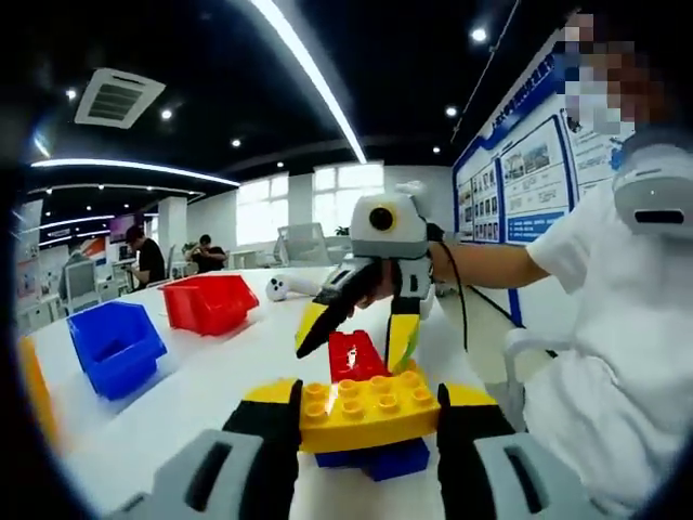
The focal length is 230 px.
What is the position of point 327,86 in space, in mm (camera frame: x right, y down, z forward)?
(-359, -2012, 1715)

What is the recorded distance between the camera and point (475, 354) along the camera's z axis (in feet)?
5.458

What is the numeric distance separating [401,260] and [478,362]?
172.3 cm

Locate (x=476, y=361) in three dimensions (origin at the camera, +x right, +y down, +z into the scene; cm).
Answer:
(90.5, 63.8, 156.2)

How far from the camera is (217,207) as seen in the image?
16.361ft

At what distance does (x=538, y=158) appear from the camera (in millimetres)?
1305

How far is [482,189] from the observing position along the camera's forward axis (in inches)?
110.86

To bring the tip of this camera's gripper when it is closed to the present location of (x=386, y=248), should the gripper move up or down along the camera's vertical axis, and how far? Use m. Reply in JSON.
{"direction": "up", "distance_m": 0.081}

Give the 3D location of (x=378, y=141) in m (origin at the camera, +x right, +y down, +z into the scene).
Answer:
(0.305, -2.595, 3.710)

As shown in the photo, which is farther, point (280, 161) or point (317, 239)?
point (280, 161)

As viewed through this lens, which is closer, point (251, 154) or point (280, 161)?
point (251, 154)

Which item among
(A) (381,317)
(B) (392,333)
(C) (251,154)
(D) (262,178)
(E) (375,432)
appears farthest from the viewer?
(D) (262,178)

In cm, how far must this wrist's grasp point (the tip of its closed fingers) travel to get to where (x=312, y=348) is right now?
5.2

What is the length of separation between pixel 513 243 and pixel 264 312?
2.485 meters

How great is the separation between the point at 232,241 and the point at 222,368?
19.203ft

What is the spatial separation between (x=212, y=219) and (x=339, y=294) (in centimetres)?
648.5

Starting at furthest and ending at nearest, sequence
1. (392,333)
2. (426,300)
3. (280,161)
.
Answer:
(280,161) → (426,300) → (392,333)

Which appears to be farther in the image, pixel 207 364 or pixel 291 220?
pixel 291 220

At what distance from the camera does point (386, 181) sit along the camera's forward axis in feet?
15.302

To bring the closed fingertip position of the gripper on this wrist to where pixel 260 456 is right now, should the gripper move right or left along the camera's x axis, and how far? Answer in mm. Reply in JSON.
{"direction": "left", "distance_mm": 28}

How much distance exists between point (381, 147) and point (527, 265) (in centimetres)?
457.8

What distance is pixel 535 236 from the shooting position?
1591mm

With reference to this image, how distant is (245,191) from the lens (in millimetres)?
4967

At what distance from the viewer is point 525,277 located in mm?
325

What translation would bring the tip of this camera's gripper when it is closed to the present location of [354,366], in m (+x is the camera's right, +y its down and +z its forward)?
(-0.002, 0.001, 0.005)

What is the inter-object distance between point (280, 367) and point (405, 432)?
0.179 meters

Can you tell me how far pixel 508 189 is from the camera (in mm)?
2015
